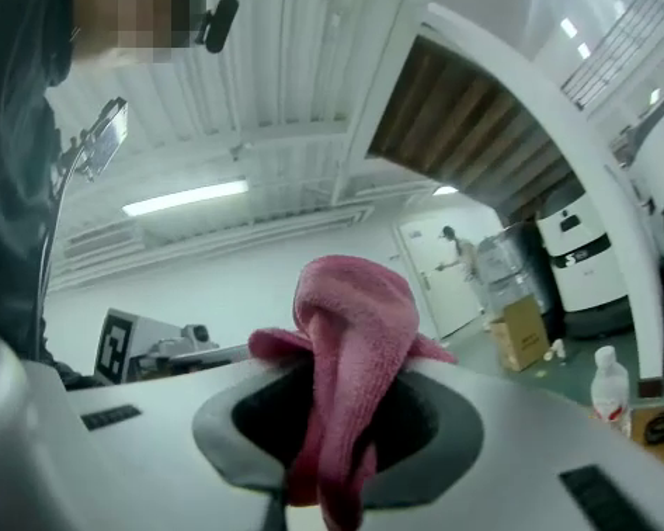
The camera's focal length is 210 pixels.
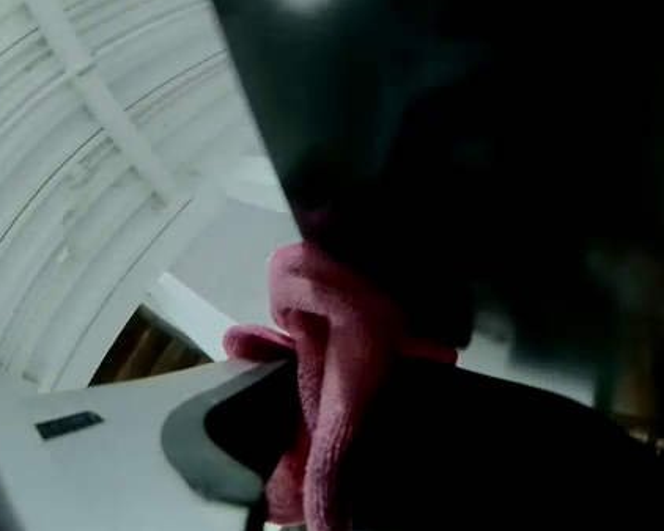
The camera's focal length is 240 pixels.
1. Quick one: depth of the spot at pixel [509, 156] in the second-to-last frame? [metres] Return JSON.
{"estimate_m": 1.72}
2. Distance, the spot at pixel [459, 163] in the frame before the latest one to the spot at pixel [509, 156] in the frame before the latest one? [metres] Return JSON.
{"estimate_m": 0.57}
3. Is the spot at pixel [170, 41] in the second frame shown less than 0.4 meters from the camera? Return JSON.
{"estimate": false}
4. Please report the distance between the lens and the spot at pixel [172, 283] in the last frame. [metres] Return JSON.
{"estimate_m": 1.39}
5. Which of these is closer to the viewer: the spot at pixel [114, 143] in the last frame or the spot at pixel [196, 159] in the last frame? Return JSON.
{"estimate": "spot at pixel [114, 143] in the last frame"}
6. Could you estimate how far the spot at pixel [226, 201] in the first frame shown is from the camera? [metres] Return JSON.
{"estimate_m": 2.47}
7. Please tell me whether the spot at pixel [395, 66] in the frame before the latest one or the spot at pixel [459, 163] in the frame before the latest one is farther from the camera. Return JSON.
{"estimate": "spot at pixel [459, 163] in the frame before the latest one"}
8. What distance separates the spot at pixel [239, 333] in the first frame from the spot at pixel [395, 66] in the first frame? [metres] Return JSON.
{"estimate_m": 3.21}
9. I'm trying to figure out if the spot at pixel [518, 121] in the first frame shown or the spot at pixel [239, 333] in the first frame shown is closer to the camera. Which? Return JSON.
{"estimate": "spot at pixel [518, 121] in the first frame shown"}
